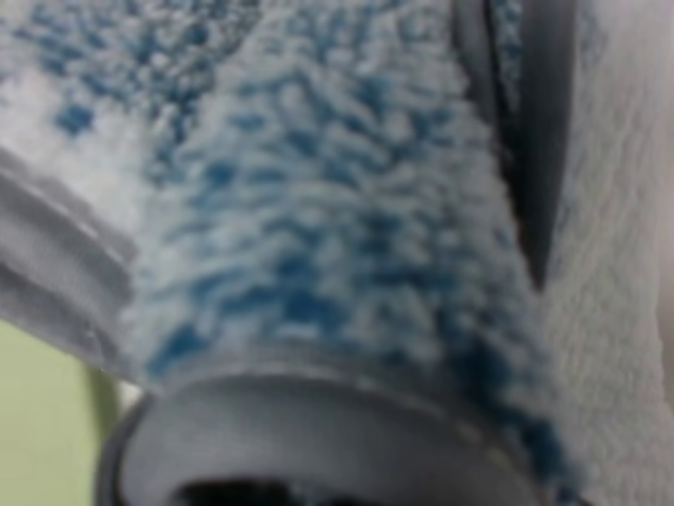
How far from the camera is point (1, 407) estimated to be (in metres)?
0.215

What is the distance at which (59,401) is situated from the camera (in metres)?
0.217

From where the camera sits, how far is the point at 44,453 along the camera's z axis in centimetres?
22.0

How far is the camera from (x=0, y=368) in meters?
0.212

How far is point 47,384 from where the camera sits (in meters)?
0.215

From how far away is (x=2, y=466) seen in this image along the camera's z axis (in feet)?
0.720

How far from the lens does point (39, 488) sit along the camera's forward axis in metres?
0.223

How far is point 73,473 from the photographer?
0.732 feet
